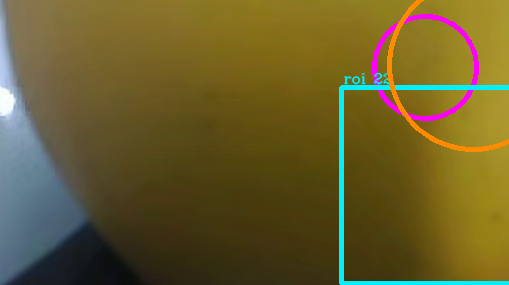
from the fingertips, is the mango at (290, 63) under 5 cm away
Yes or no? No
